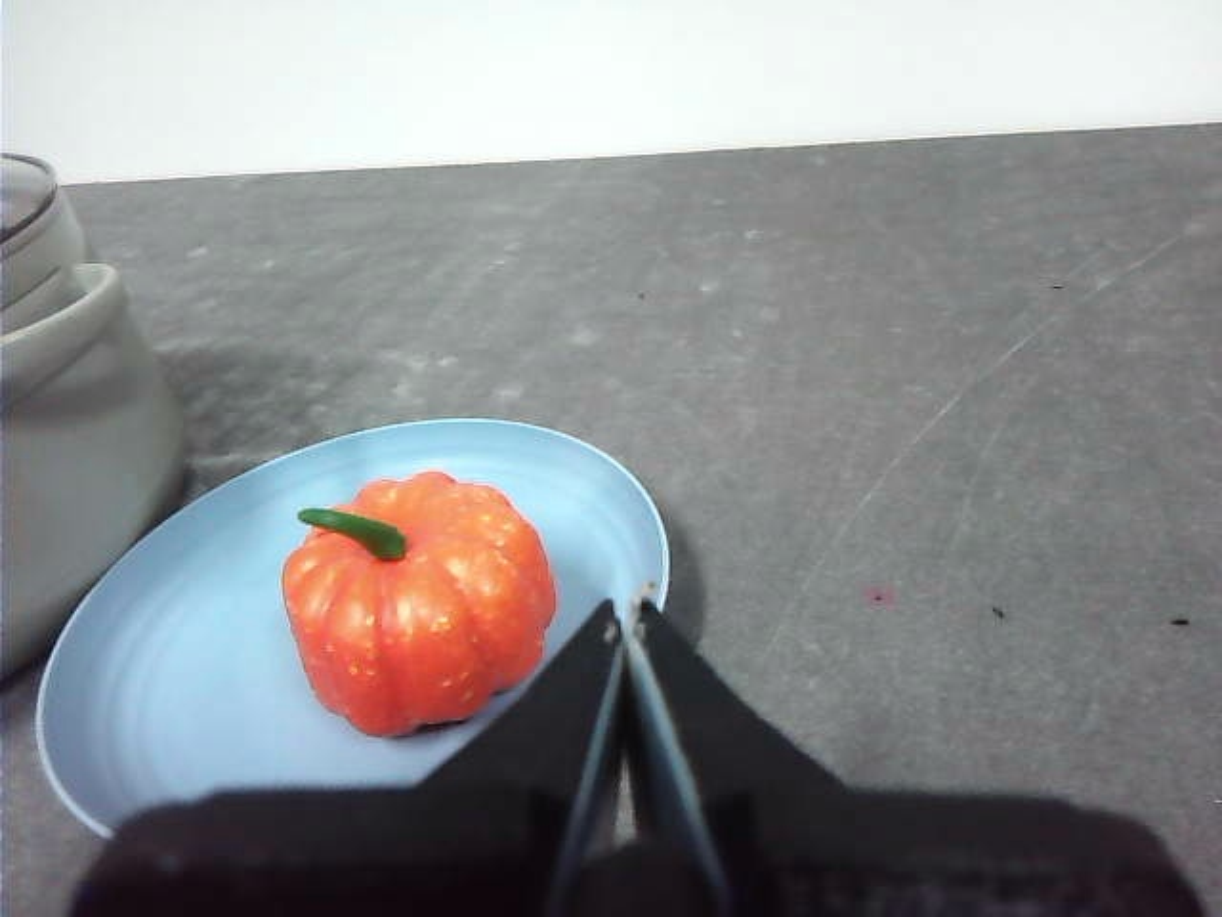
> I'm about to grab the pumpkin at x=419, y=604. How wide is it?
7 centimetres
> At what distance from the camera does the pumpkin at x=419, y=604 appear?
23 centimetres
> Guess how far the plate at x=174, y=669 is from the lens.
29 centimetres
